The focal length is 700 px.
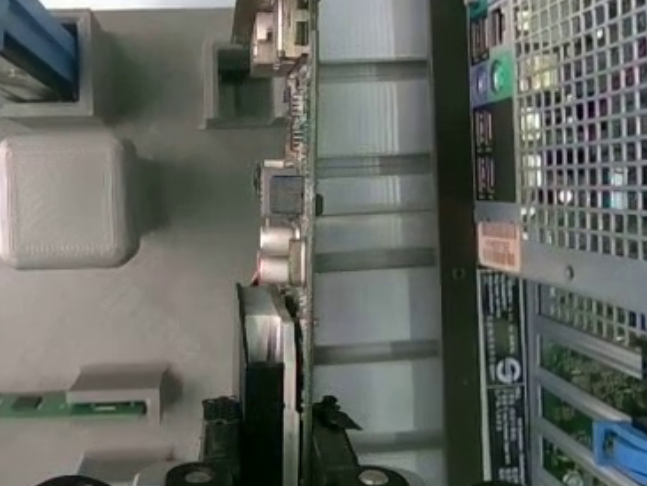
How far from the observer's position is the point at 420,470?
1.026ft

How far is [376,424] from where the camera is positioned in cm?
30.9

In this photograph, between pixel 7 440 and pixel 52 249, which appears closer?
pixel 52 249

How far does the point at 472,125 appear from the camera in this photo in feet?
0.938

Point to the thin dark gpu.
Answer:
(288, 185)

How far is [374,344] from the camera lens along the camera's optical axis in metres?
0.307

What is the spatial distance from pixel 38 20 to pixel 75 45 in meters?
0.049

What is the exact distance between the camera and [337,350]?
30.5 cm

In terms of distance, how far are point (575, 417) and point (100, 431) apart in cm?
18.3

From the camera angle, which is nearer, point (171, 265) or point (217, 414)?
point (217, 414)

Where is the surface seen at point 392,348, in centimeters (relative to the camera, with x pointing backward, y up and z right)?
(-30.8, -4.5, 2.9)

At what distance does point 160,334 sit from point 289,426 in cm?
16.0

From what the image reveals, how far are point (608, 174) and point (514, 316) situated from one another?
0.111m

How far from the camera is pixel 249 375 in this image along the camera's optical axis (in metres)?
0.138

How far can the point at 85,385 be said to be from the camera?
267 millimetres

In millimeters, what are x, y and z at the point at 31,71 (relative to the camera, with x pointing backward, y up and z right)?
(-193, 50, -85)

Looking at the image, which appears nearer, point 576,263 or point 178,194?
point 576,263

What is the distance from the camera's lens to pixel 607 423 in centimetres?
19.0
